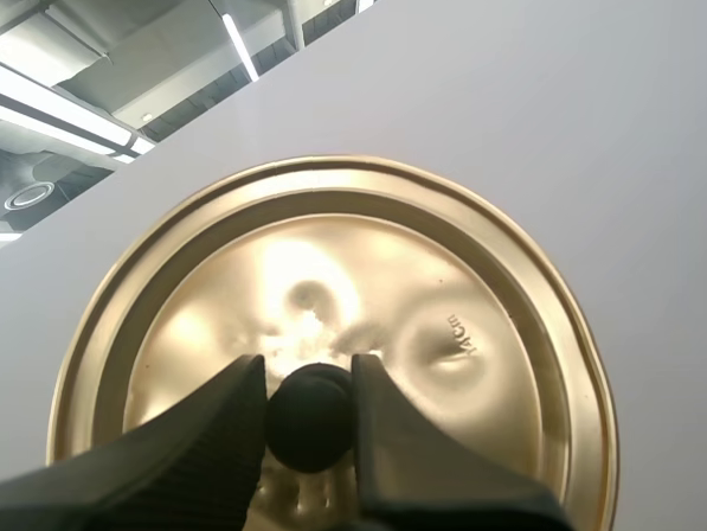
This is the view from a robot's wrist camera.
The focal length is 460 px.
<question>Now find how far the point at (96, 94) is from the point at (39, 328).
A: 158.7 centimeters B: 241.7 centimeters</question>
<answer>A</answer>
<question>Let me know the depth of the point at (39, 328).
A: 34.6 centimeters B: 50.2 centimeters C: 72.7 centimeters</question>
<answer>A</answer>
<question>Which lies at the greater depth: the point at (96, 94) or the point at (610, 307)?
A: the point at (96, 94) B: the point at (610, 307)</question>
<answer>A</answer>
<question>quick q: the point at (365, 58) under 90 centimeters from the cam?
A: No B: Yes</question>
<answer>B</answer>
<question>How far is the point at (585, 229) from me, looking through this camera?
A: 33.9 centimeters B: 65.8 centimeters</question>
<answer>A</answer>
